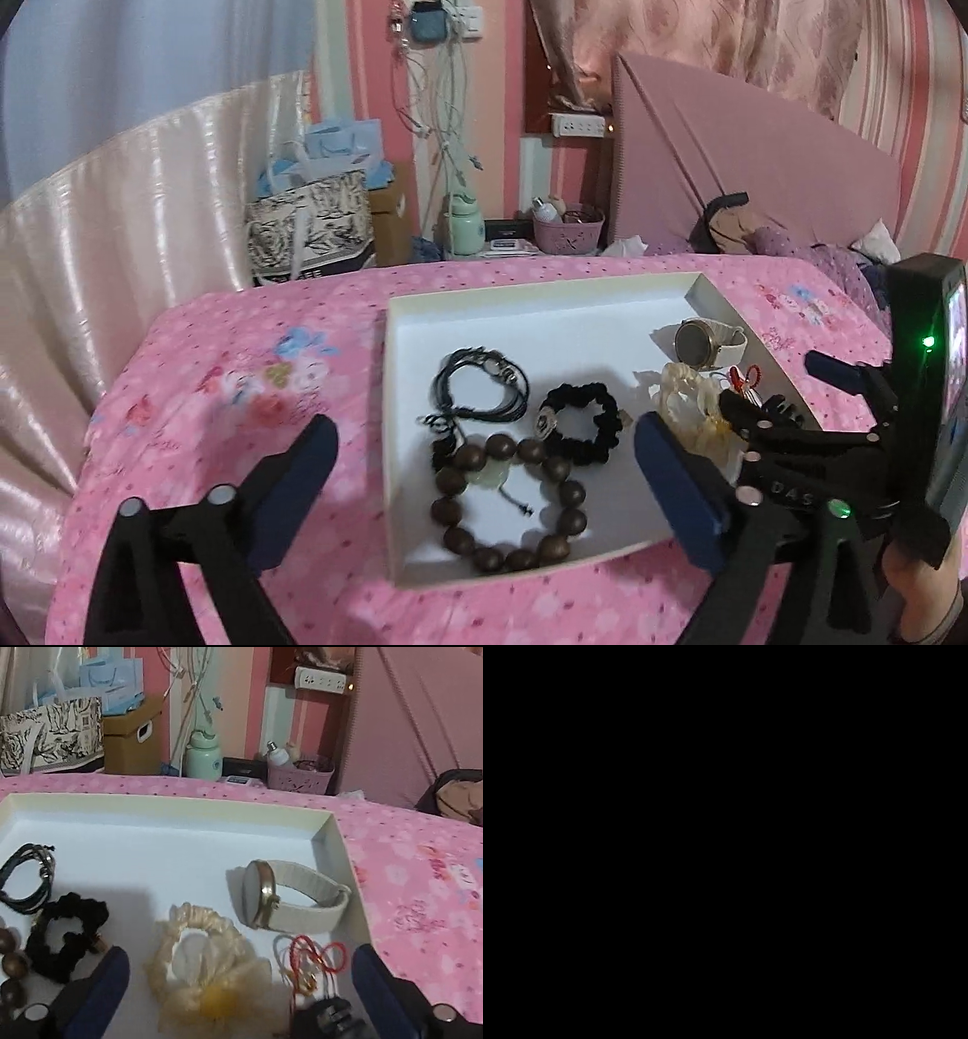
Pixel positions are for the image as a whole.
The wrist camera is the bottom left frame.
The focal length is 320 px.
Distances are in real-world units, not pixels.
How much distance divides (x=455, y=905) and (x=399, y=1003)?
220 mm

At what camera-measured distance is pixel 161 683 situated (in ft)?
2.879

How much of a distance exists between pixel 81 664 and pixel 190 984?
999mm

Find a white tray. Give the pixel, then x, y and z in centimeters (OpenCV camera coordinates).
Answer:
(161, 807), at (-7.3, -3.3, 28.3)

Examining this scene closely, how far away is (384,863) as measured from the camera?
0.277 metres

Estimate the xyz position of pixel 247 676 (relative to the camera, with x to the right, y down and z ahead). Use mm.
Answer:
(20, -493, 852)

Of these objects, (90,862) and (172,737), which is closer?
(90,862)

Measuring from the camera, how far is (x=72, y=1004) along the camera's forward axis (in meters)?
0.071

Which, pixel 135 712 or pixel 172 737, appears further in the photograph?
pixel 172 737

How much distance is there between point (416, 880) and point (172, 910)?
213mm

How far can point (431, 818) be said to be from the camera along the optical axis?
1.176 feet

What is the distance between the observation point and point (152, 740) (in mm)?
908

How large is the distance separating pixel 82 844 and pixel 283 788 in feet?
2.454

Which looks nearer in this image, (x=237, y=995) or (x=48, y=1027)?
(x=48, y=1027)

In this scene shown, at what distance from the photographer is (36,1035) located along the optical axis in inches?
2.17

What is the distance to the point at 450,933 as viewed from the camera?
212mm

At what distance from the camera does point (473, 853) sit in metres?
0.307

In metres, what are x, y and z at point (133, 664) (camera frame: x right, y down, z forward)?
(-0.317, -0.531, 0.802)
